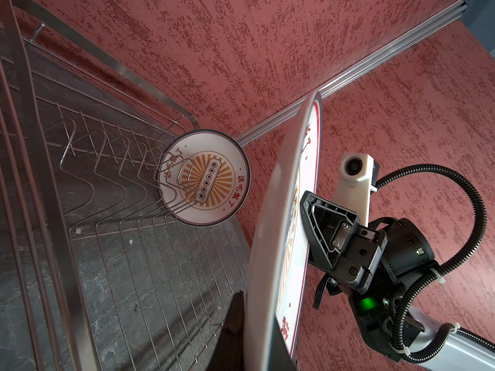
Q: How wide should I open the fingers to get around the white orange-sunburst plate at (204, 144)?
A: 3.3in
B: 6.9in
A: B: 6.9in
Q: Between the white orange-sunburst plate at (204, 144) and the dish rack at (131, 280), how far is it?
A: 2.8in
B: 9.9in
C: 5.3in
D: 18.6in
A: B: 9.9in
